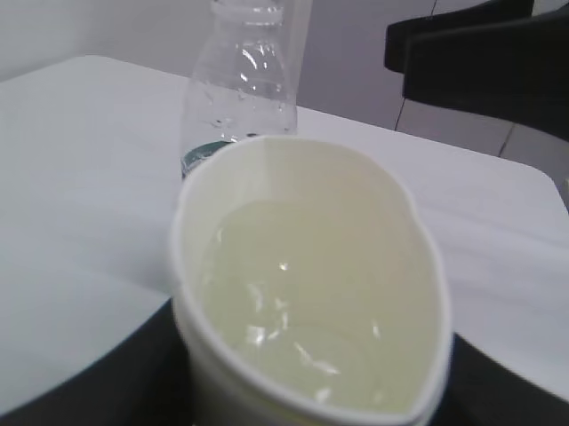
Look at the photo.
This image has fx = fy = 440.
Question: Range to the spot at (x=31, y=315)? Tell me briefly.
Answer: Somewhere near 0.229 metres.

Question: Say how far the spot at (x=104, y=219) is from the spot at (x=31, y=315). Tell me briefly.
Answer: Looks like 0.090 metres.

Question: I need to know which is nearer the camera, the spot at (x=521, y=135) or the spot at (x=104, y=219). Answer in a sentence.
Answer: That's the spot at (x=104, y=219).

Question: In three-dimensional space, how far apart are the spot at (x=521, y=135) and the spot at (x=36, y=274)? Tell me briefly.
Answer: About 1.834 metres, straight-line.

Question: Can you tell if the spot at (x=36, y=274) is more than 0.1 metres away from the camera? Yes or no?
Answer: Yes

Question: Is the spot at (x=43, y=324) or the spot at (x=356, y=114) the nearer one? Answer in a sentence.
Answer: The spot at (x=43, y=324) sits closer.

